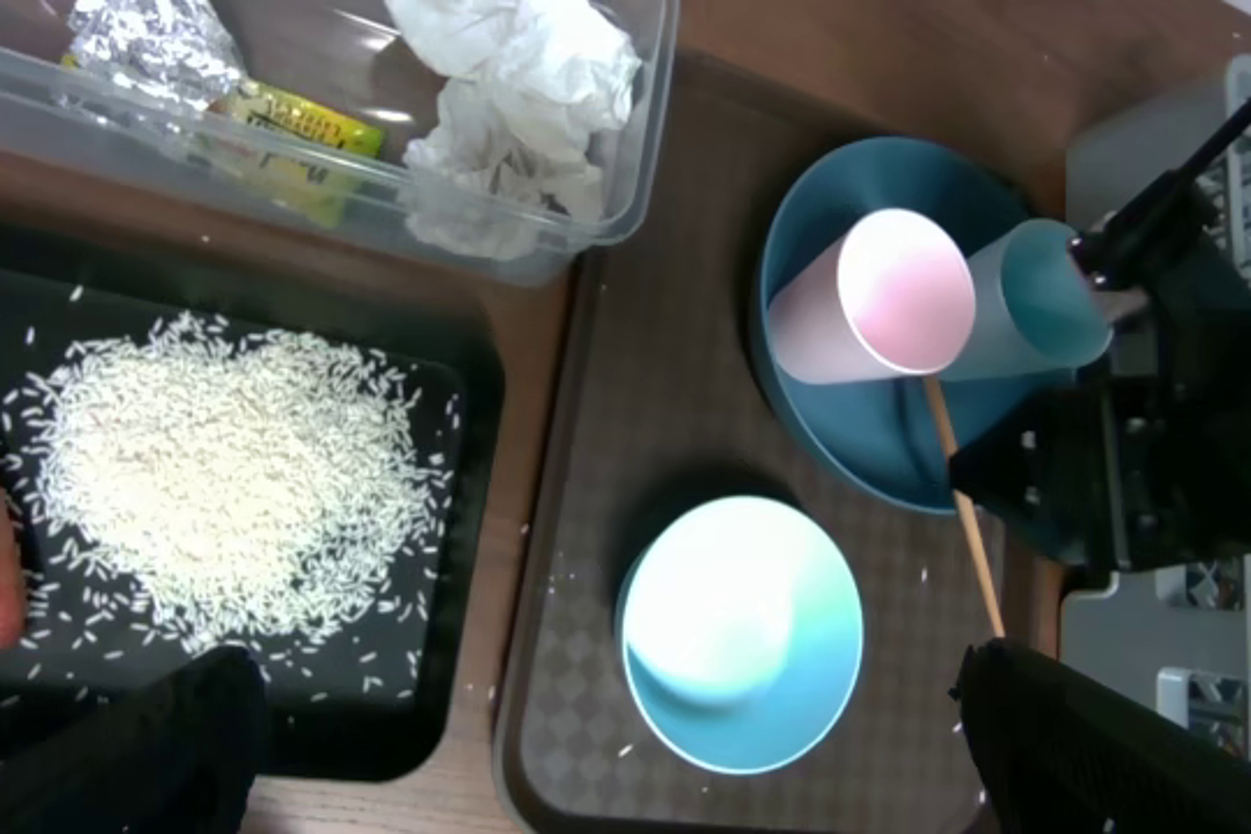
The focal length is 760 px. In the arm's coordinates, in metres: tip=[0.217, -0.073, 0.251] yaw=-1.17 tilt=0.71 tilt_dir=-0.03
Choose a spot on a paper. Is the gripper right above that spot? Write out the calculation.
Paper: at (533, 56)
Where the gripper would land: (408, 586)
Offset right in the picture: about 0.034 m
Offset up in the picture: about 0.226 m
Picture right, in the arm's axes = (cos(yaw), sin(yaw)) = (cos(-1.17), sin(-1.17)) = (0.390, -0.921)
Picture up, in the arm's axes = (-sin(yaw), cos(yaw)) = (0.921, 0.390)
Move = offset right * picture right + offset up * picture up = 0.034 * (0.390, -0.921) + 0.226 * (0.921, 0.390) = (0.221, 0.057) m
Target = tip + move = (0.217, -0.073) + (0.221, 0.057) = (0.438, -0.016) m
Length of the move = sqrt(0.221^2 + 0.057^2) = 0.228 m
Lined up (within 0.02 m)? 0.228 >= 0.02, so no
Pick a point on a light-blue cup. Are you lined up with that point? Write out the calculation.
Light-blue cup: at (737, 605)
Where the gripper would land: (408, 586)
Offset right in the picture: about 0.159 m
Offset up in the picture: about -0.010 m
Picture right, in the arm's axes = (cos(yaw), sin(yaw)) = (cos(-1.17), sin(-1.17)) = (0.390, -0.921)
Picture up, in the arm's axes = (-sin(yaw), cos(yaw)) = (0.921, 0.390)
Move = offset right * picture right + offset up * picture up = 0.159 * (0.390, -0.921) + (-0.010) * (0.921, 0.390) = (0.053, -0.150) m
Target = tip + move = (0.217, -0.073) + (0.053, -0.150) = (0.270, -0.223) m
Length of the move = sqrt(0.053^2 + (-0.150)^2) = 0.159 m
Lined up (within 0.02 m)? 0.159 >= 0.02, so no
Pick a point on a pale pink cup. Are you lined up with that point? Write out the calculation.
Pale pink cup: at (872, 311)
Where the gripper would land: (408, 586)
Offset right in the picture: about 0.195 m
Offset up in the picture: about 0.127 m
Picture right, in the arm's axes = (cos(yaw), sin(yaw)) = (cos(-1.17), sin(-1.17)) = (0.390, -0.921)
Picture up, in the arm's axes = (-sin(yaw), cos(yaw)) = (0.921, 0.390)
Move = offset right * picture right + offset up * picture up = 0.195 * (0.390, -0.921) + 0.127 * (0.921, 0.390) = (0.193, -0.130) m
Target = tip + move = (0.217, -0.073) + (0.193, -0.130) = (0.410, -0.203) m
Length of the move = sqrt(0.193^2 + (-0.130)^2) = 0.233 m
Lined up (within 0.02 m)? 0.233 >= 0.02, so no
